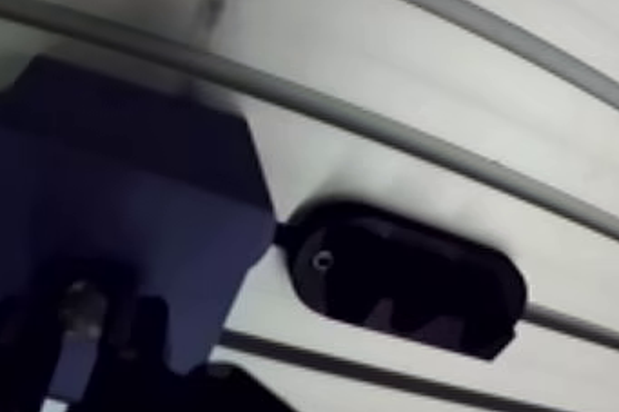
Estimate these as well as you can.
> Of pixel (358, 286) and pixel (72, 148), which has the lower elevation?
Pixel (358, 286).
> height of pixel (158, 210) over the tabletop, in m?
0.074 meters.
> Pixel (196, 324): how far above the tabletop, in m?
0.074 meters.
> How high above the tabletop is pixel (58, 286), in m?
0.075 meters.
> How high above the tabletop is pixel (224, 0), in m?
0.000 meters.
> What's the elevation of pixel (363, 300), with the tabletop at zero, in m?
0.031 meters.
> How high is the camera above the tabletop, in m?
0.225 meters.
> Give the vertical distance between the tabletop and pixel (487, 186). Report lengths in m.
0.000 meters.
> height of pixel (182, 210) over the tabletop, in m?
0.074 meters.
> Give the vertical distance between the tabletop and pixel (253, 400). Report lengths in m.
0.132 meters.
